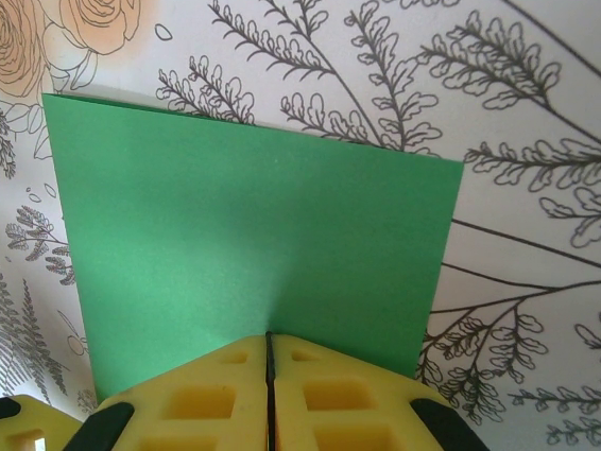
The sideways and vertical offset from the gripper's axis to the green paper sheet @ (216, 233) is 1.2 cm to the left and 2.6 cm up.
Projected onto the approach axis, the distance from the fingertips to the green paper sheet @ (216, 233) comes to 1 centimetre.
